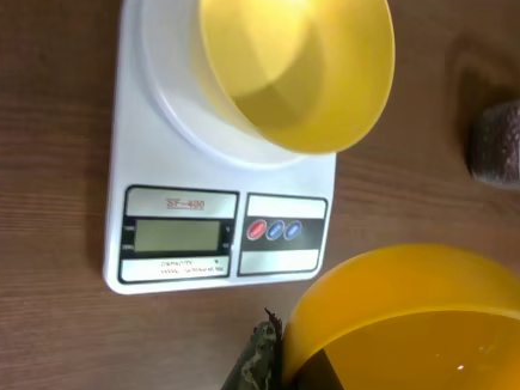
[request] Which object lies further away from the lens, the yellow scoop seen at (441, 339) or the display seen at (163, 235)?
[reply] the display
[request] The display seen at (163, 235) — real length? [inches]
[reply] 1.9 in
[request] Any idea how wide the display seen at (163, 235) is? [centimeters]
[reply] 1.8 cm
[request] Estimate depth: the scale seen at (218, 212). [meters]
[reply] 0.238 m
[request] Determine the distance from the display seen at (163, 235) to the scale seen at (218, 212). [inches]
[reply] 1.4 in
